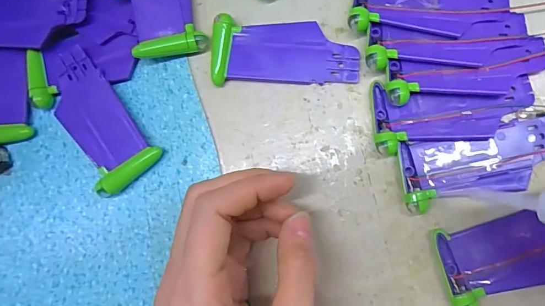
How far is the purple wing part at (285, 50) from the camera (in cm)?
23.1
